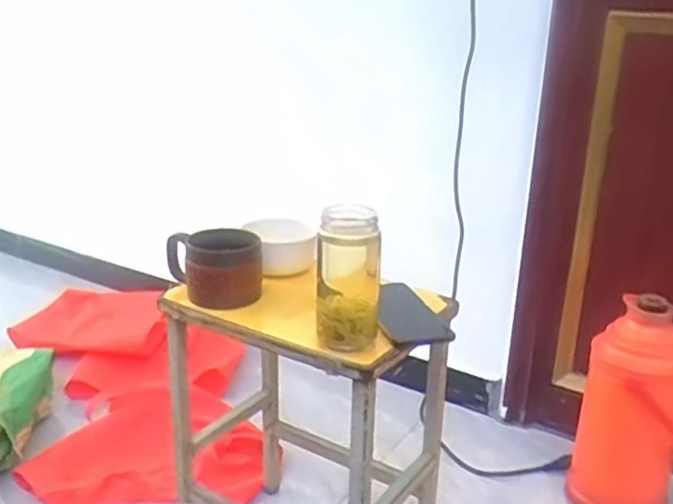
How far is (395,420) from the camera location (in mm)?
1504

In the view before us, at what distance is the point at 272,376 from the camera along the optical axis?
3.633ft

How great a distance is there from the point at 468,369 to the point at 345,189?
1.634 ft

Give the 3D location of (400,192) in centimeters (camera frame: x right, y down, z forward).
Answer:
(13.5, -12.6, 150.7)

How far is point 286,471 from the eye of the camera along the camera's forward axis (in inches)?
48.39

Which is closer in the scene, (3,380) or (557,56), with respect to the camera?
(557,56)

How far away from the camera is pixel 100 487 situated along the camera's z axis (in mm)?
1179

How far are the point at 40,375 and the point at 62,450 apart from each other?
0.710 ft

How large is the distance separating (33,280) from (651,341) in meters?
1.723

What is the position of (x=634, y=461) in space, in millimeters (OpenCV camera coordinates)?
(475, 334, 1134)

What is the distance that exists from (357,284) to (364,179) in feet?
2.736

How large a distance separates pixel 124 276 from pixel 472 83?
112.4cm

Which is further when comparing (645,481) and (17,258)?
(17,258)

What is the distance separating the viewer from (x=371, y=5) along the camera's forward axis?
132.3 centimetres

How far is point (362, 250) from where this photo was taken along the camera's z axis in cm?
72.5

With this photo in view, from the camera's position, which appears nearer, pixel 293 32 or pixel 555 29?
pixel 555 29

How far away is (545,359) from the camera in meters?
1.378

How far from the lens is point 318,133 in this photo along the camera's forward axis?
5.409ft

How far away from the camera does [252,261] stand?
885 mm

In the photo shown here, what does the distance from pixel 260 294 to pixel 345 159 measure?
74.7 centimetres

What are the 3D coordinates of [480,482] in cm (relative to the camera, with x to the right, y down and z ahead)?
(25.8, 41.2, 126.9)

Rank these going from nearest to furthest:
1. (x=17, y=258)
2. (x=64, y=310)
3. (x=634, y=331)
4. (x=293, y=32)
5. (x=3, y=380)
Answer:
(x=634, y=331) < (x=3, y=380) < (x=293, y=32) < (x=64, y=310) < (x=17, y=258)

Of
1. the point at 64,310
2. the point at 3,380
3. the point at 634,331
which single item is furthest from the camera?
the point at 64,310
